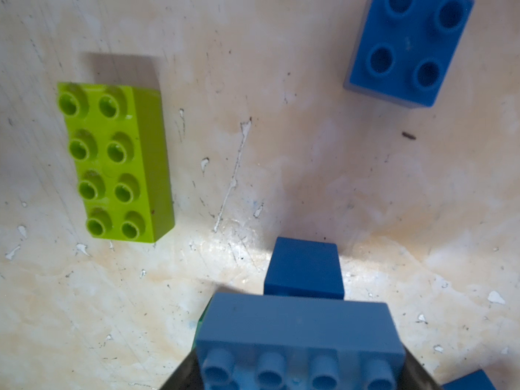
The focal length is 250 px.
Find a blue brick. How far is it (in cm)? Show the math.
Pixel: (409, 39)
Opposite edges: (362, 30), (451, 57)
Size in pixels = sqrt((451 - 362)^2 + (57 - 30)^2) = 93 px
Real size: about 3.1 cm
Distance from the camera = focal length * real size / size in pixels = 250 * 3.1 / 93 = 8.3 cm
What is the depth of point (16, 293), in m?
0.16
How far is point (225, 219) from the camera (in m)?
0.13
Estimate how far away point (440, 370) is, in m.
0.15
